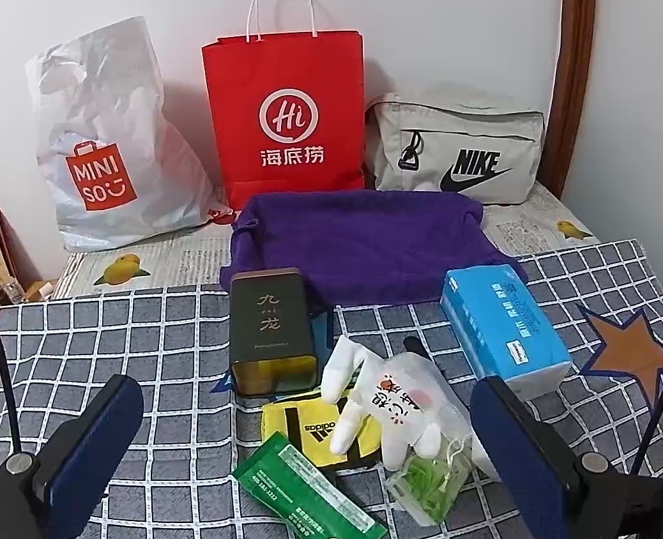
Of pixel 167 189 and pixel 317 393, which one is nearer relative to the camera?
pixel 317 393

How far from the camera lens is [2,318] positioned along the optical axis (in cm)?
38.7

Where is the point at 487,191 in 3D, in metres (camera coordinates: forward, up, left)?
(0.636, 0.133, -0.272)

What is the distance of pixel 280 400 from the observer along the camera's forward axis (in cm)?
34.3

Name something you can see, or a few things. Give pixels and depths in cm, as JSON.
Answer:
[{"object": "yellow pouch", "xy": [298, 419], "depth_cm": 32.6}]

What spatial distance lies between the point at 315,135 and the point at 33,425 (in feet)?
1.763

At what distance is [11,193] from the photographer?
0.624 m

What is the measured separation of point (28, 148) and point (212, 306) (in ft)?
1.825

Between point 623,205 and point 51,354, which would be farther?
point 623,205

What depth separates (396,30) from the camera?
0.610 metres

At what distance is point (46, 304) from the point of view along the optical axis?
414 mm

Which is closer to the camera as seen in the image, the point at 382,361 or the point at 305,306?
the point at 382,361

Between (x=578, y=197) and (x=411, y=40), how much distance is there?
1.722ft

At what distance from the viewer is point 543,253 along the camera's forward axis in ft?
1.726

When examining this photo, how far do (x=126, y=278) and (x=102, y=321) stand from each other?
0.307ft

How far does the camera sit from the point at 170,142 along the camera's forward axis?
0.496 meters

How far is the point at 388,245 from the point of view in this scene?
552 millimetres

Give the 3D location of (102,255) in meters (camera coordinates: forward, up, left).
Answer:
(0.535, 0.022, 0.354)
